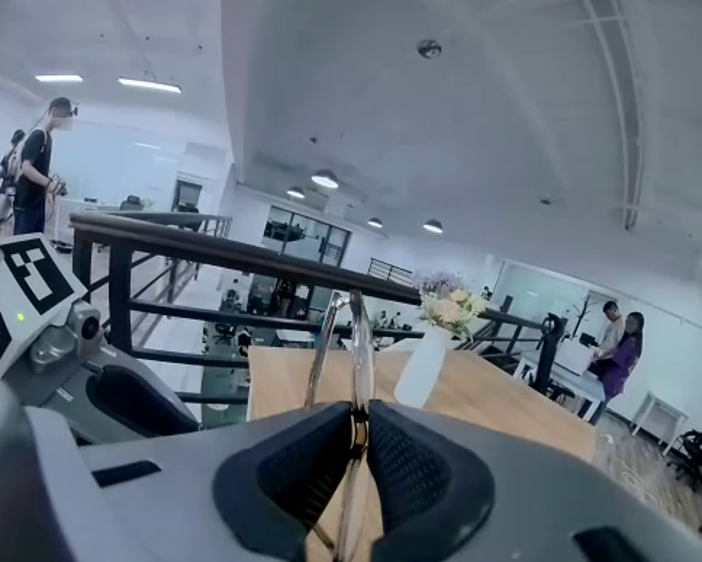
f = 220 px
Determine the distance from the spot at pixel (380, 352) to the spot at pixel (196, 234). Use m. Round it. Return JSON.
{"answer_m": 0.73}
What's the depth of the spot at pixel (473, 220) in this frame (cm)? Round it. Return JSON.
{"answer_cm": 490}
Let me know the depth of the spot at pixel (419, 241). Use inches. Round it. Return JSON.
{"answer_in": 234}
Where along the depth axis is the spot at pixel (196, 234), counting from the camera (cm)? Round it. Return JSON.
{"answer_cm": 54}
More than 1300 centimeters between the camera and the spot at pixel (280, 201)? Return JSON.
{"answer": false}
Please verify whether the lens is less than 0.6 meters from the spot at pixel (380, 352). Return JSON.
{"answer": false}
